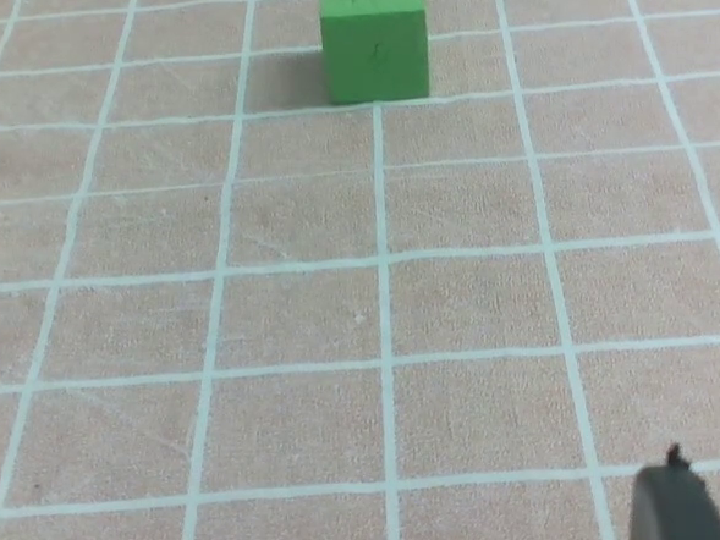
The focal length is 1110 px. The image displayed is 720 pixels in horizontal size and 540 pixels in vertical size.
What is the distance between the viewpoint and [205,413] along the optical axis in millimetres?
288

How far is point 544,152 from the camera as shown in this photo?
1.157ft

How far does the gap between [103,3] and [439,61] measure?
0.15 m

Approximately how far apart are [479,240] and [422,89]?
0.250 ft

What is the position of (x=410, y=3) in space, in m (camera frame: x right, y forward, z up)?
(0.016, 0.361, 0.087)

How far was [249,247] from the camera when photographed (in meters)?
0.33

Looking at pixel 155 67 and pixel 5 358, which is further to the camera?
pixel 155 67

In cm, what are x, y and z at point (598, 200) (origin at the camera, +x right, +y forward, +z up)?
(7.2, 33.3, 2.1)

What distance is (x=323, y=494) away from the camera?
0.27 m

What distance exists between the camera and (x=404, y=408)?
282 millimetres

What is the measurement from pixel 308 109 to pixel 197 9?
0.09m

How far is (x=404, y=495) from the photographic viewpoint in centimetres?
26.4

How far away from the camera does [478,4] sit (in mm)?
420

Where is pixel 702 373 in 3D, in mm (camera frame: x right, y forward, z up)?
(87, 282, -26)

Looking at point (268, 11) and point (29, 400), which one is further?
point (268, 11)

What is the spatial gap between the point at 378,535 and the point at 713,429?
0.09m

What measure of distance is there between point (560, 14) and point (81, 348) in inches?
8.52

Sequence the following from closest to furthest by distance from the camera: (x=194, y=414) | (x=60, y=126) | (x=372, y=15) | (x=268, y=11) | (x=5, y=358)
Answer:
(x=194, y=414)
(x=5, y=358)
(x=372, y=15)
(x=60, y=126)
(x=268, y=11)

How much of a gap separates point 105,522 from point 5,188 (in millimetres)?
143

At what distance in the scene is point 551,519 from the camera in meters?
0.26

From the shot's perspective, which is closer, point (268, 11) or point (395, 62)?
point (395, 62)

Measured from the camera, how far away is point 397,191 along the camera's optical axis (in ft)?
1.13

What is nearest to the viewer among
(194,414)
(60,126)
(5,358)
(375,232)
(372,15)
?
(194,414)
